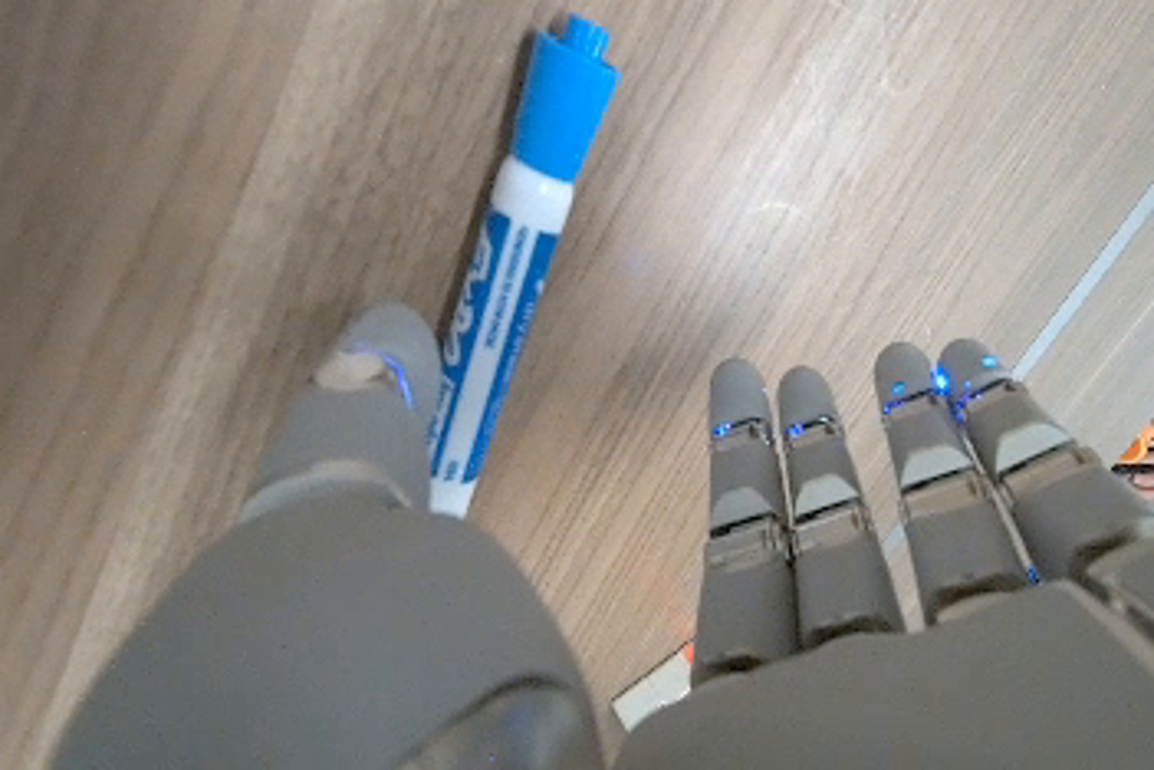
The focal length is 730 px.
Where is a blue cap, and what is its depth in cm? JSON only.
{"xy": [570, 83], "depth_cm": 13.8}
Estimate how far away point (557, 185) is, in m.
0.15
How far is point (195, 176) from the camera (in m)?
0.13
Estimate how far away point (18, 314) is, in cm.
12.3
